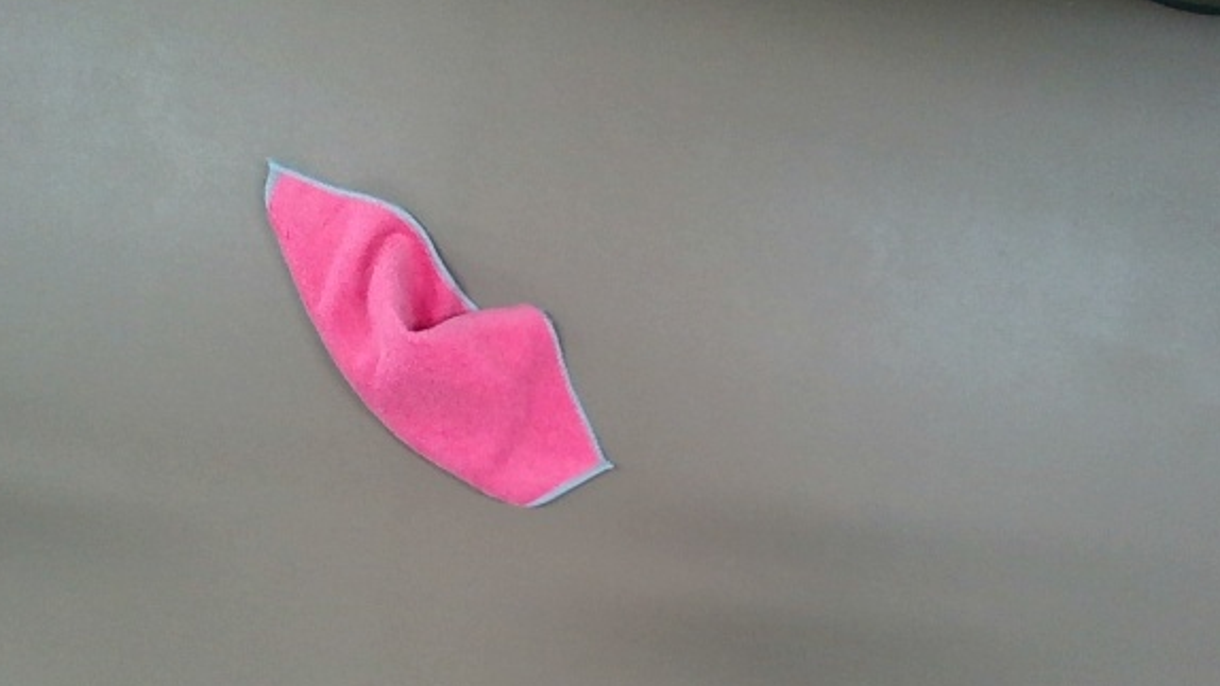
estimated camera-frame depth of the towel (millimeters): 535
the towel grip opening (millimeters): 99
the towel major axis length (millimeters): 270
